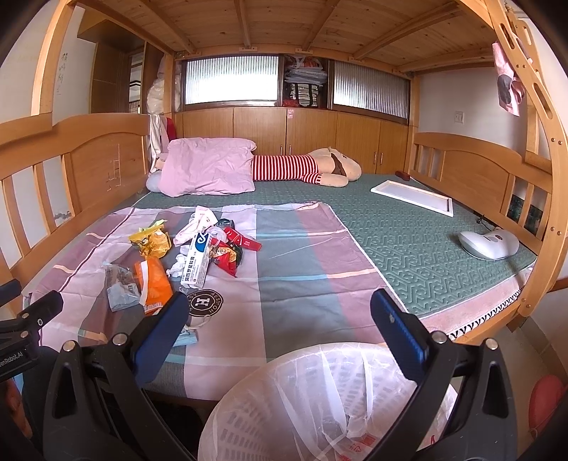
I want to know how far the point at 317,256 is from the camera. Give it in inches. 22.0 in or so.
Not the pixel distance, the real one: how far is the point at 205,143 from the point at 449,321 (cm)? 135.9 cm or so.
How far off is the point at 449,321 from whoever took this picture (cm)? Around 34.0 cm.
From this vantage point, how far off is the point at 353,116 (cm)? Close to 146.4 cm.
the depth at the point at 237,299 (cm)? Maybe 41.4 cm.
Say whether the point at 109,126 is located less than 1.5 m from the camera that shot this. yes
